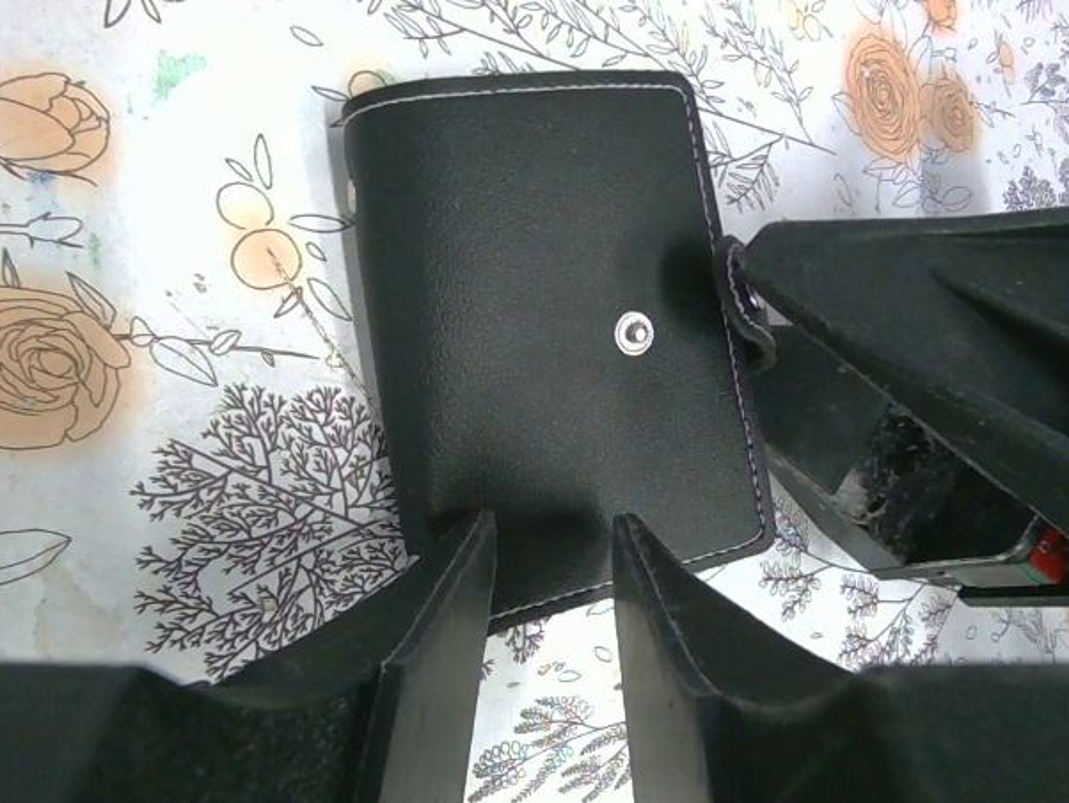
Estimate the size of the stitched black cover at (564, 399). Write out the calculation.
Physical size ≈ 10.4 cm
Edge pixels: (504, 79), (602, 594)
Size in the image = √((602 − 504)² + (594 − 79)²) = 524 px
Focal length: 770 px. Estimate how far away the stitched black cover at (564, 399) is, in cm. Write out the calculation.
Distance = focal length × physical size / size in the image = 770 × 10.4 / 524 = 15.3 cm
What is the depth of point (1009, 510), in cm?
16.1
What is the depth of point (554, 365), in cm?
15.1
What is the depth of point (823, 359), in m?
0.192
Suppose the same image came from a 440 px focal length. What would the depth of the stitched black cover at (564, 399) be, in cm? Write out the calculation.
Distance = focal length × physical size / size in the image = 440 × 10.4 / 524 = 8.7 cm
